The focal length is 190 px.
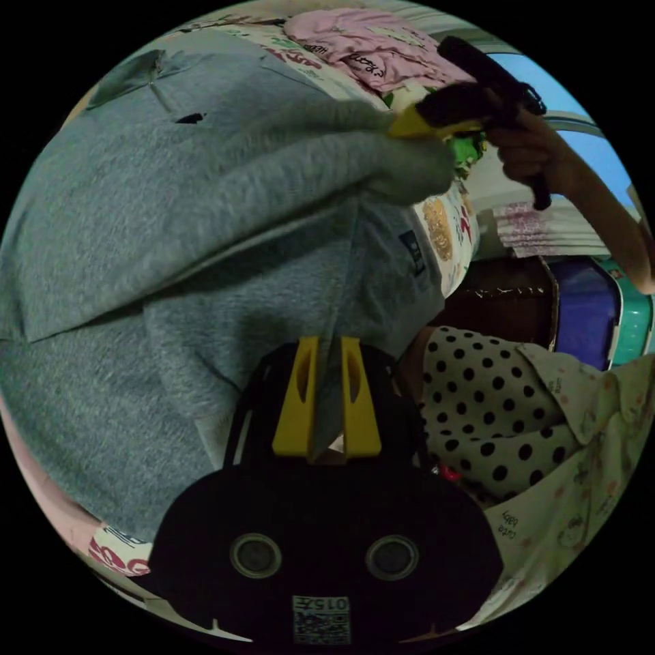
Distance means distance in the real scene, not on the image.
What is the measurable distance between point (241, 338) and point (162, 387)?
0.097 meters

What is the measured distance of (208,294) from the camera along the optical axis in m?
0.167

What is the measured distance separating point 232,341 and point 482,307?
1.085m

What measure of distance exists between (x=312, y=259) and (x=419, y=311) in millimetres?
279

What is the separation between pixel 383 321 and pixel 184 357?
28.3 centimetres

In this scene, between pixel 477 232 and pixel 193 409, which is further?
pixel 477 232

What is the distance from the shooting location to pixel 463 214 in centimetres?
79.2

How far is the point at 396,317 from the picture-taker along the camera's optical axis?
1.119ft

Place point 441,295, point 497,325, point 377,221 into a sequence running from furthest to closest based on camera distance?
point 497,325
point 441,295
point 377,221

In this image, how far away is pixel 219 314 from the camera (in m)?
0.174

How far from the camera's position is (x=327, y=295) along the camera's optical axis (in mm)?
251

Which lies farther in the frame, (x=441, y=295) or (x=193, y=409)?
(x=441, y=295)

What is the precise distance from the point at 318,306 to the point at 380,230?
207mm

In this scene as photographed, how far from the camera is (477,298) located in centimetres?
82.8

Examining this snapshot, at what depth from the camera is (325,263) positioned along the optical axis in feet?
0.818

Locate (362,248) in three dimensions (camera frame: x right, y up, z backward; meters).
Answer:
(0.054, 0.141, -0.292)

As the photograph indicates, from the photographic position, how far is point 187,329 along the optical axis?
156mm

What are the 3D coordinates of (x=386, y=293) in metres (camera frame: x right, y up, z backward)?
(0.100, 0.073, -0.325)

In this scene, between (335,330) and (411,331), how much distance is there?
204 mm

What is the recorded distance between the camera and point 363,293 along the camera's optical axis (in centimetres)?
29.2

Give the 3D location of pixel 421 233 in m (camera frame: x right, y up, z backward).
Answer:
(0.236, 0.259, -0.419)

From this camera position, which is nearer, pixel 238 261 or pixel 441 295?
pixel 238 261

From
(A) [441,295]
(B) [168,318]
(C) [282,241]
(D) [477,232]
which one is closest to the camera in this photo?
(B) [168,318]
